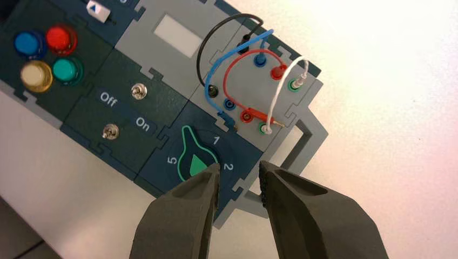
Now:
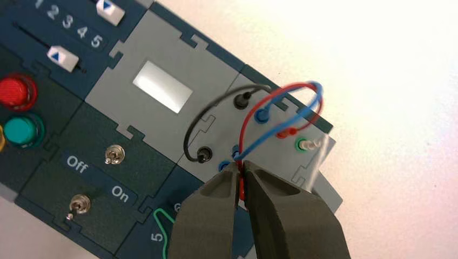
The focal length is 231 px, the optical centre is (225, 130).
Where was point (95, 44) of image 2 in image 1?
[123, 1]
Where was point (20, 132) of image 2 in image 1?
[64, 72]
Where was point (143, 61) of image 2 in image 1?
[162, 14]
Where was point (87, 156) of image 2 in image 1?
[116, 92]
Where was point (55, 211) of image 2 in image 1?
[91, 137]
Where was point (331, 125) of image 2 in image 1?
[320, 70]
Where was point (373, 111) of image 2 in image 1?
[364, 71]
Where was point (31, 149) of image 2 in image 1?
[72, 86]
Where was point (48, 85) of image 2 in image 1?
[86, 34]
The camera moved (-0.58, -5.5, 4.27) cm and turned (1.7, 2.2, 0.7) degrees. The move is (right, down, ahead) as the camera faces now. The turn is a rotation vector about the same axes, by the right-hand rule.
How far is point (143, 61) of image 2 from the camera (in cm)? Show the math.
Same point in image 1: (162, 14)
Lens distortion: small
With the camera's turn undone = (162, 14) rotated by (-1.7, -2.2, -0.7) degrees = (152, 22)
Shift in y = 22 − 61 = -39 px
Pixels from centre = 22 − 130 = -108 px
Depth = (focal length × move down − pixels from centre × move ahead) ÷ shift = (231 × (-5.5) − (-108) × 4.27) ÷ (-39) = (-1270.5 − (-461.16)) ÷ (-39) = -809.34 ÷ (-39) = 20.8 cm
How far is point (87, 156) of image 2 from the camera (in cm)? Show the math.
Same point in image 1: (116, 92)
Lens distortion: small
With the camera's turn undone = (116, 92) rotated by (-1.7, -2.2, -0.7) degrees = (105, 100)
Shift in y = 100 − 156 = -56 px
Pixels from centre = 100 − 130 = -30 px
Depth = (focal length × move down − pixels from centre × move ahead) ÷ shift = (231 × (-5.5) − (-30) × 4.27) ÷ (-56) = (-1270.5 − (-128.1)) ÷ (-56) = -1142.4 ÷ (-56) = 20.4 cm
